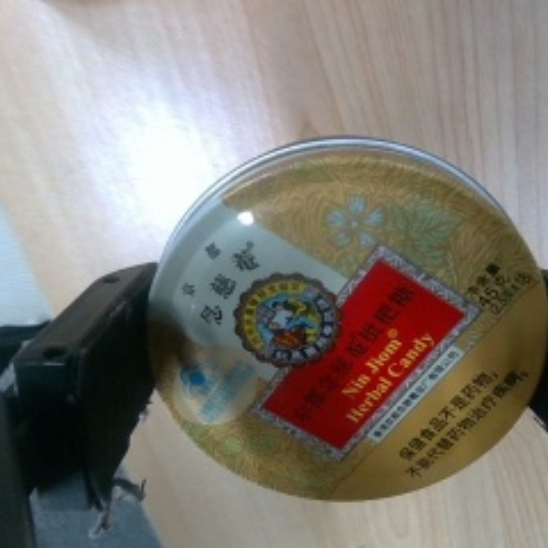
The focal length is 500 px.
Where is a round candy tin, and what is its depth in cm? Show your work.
Location: (350, 318)
Opposite edges: (151, 318), (546, 318)
Apparent size = 546 - 151 = 395 px
Actual size ≈ 6.6 cm
Depth = focal length * actual size / apparent size = 500 * 6.6 / 395 = 8.4 cm
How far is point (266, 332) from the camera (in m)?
0.082
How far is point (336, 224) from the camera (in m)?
0.075
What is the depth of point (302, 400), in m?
0.086
